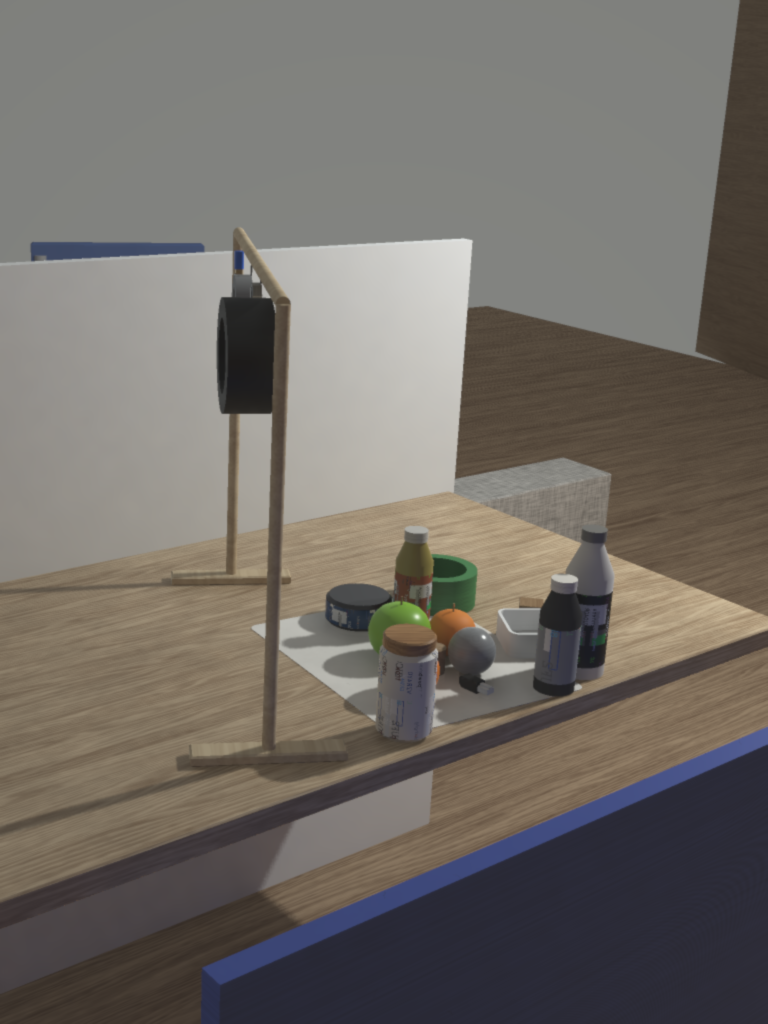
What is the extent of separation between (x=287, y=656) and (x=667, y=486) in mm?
3203

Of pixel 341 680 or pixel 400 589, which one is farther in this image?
pixel 400 589

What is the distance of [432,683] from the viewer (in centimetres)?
146.9

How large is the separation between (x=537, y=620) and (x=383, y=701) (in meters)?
0.371

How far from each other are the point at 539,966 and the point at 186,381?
3.654 ft

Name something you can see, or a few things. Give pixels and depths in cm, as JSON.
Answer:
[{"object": "can", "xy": [354, 605], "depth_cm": 174.6}, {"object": "plug", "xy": [475, 684], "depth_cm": 159.9}]

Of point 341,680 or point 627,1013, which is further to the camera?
point 341,680

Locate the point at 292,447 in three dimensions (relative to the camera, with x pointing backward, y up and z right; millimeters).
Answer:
(-2103, 97, -137)

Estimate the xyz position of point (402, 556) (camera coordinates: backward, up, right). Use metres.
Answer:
(-1.733, -0.055, 0.023)

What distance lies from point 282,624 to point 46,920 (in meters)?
0.652

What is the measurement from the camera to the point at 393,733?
147.3 cm

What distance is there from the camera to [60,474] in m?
1.861

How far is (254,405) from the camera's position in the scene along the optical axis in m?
1.373

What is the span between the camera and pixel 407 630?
1475mm

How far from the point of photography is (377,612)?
166.5 centimetres

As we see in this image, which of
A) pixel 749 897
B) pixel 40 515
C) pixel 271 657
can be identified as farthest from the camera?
pixel 40 515

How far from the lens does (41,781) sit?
1364mm

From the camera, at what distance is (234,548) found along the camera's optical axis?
1878 mm
